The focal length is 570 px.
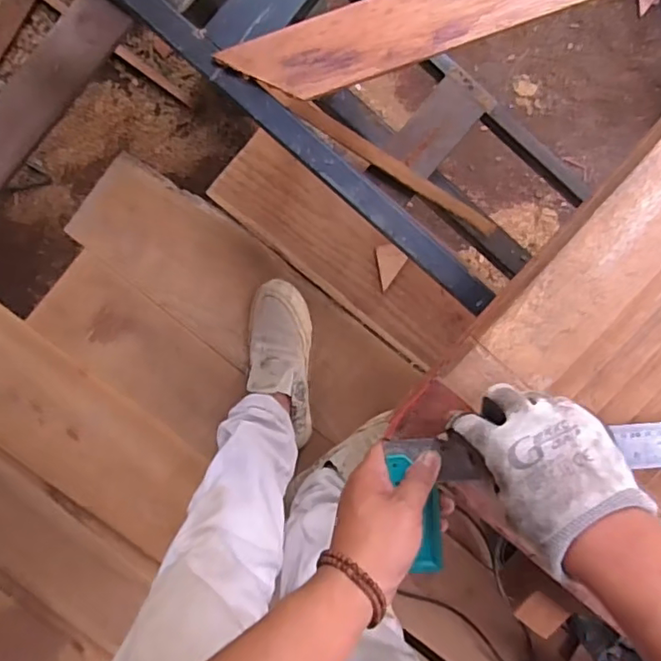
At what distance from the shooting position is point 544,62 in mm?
1483

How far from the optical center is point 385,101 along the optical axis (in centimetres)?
152.0

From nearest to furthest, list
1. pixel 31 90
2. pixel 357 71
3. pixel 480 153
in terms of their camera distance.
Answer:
pixel 357 71 → pixel 31 90 → pixel 480 153

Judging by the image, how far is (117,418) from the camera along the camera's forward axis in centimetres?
100.5

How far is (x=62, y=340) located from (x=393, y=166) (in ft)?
2.008

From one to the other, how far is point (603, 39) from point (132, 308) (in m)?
1.352

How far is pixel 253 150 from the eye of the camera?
2.950 ft

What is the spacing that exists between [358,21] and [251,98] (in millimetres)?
121

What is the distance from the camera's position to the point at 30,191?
169.7 cm

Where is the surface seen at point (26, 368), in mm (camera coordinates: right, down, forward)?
(-493, 60, 971)

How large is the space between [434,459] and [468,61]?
1389 mm

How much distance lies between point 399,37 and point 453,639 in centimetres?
100.1

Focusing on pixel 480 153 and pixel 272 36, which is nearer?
pixel 272 36

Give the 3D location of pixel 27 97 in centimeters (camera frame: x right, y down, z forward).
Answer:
(-47.1, -36.6, 91.0)

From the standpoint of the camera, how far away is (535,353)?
1.475 feet

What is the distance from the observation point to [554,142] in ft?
5.038

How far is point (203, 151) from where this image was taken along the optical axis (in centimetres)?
162.5

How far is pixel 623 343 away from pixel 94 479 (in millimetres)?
890

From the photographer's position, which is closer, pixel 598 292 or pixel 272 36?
pixel 598 292

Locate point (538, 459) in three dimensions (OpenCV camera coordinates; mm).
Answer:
(123, 76, 334)

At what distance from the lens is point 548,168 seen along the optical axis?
90.5cm

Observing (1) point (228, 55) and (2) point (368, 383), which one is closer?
(1) point (228, 55)

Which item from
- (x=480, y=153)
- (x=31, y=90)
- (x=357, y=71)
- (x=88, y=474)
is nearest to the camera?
(x=357, y=71)
